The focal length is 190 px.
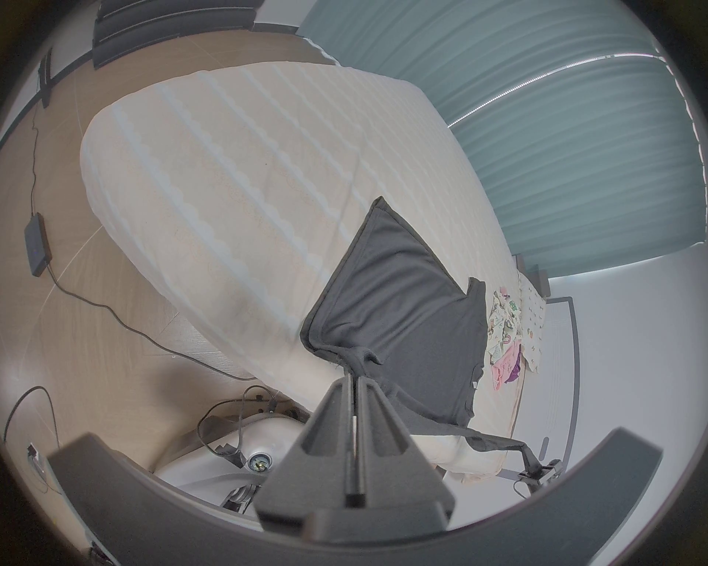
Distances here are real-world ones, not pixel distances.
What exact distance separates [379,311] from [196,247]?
0.258 meters

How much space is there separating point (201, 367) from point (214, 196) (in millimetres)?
521

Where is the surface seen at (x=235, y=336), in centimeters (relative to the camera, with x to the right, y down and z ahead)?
(-13.6, 6.1, 19.5)

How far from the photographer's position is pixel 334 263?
26.7 centimetres

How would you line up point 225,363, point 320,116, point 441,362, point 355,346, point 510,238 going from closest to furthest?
point 355,346, point 320,116, point 441,362, point 225,363, point 510,238

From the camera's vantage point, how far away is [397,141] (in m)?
0.444

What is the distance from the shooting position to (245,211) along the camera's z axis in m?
0.201

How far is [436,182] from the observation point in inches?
21.08

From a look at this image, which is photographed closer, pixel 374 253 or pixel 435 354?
pixel 374 253

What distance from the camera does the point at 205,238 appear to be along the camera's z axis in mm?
172

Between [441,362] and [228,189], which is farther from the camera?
[441,362]

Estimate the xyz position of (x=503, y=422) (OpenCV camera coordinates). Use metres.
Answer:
(0.822, 0.767, 0.732)

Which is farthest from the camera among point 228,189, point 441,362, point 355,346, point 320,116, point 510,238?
point 510,238

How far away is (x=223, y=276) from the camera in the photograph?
0.182 metres

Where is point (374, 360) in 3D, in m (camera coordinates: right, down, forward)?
(0.030, 0.115, 0.271)

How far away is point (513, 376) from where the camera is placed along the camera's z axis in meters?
0.718

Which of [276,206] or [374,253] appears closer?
[276,206]

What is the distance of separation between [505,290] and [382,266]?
0.867 m

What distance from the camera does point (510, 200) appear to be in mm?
1259

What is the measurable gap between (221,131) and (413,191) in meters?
0.410

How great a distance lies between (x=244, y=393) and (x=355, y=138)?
2.422 feet

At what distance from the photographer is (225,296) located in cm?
18.4

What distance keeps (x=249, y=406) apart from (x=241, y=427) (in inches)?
8.44
